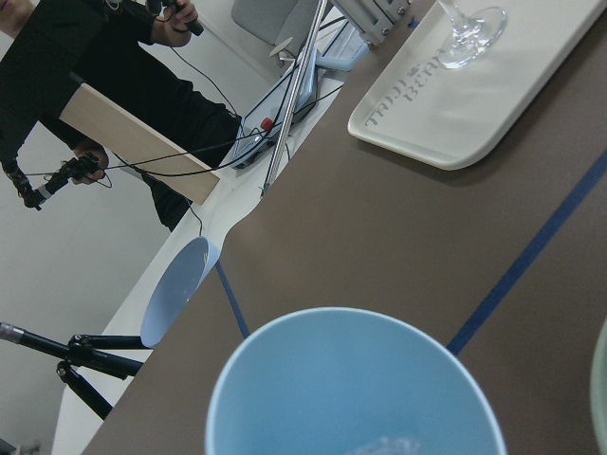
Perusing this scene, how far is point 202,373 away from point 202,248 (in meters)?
0.302

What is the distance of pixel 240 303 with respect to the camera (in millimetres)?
514

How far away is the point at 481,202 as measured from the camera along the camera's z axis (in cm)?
31.3

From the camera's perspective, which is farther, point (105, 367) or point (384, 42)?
point (105, 367)

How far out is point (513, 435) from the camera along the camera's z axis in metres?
0.219

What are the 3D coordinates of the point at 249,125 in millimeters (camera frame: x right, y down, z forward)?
(-138, -266, 1123)

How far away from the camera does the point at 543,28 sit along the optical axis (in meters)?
0.351

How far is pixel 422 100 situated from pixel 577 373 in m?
0.298

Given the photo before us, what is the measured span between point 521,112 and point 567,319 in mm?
164

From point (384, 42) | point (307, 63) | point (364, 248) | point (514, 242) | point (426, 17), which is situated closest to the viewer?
point (514, 242)

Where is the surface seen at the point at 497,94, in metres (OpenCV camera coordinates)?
(0.156, -0.110, 0.355)

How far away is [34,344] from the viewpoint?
2.155 feet

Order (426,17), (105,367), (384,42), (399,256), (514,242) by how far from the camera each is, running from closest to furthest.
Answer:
(514,242), (399,256), (426,17), (384,42), (105,367)

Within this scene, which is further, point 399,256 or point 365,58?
point 365,58

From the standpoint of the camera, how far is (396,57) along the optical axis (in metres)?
0.503

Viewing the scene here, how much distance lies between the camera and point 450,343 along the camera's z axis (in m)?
0.274

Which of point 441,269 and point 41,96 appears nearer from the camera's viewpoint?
point 441,269

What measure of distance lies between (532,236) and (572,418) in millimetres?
107

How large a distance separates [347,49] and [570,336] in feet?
2.573

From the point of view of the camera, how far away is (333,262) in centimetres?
41.5

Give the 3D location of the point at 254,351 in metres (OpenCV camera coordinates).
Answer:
(-0.020, 0.050, 0.182)

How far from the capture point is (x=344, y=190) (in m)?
0.464

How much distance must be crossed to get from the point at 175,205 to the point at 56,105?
491 millimetres
